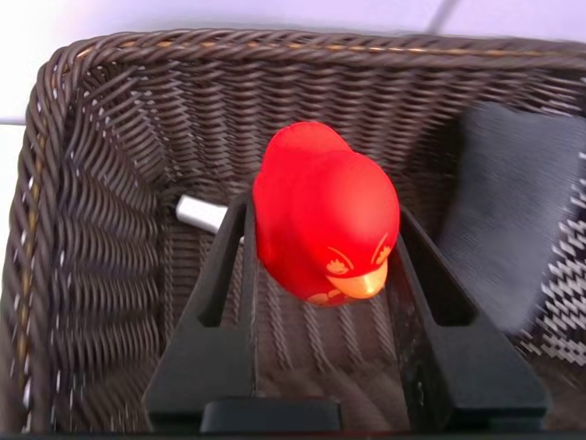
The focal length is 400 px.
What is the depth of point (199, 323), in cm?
7.6
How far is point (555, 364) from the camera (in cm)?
22.3
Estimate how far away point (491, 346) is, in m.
0.071
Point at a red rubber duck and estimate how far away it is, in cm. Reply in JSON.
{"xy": [327, 210], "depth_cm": 8.7}
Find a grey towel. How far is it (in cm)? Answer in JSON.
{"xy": [522, 165], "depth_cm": 20.5}
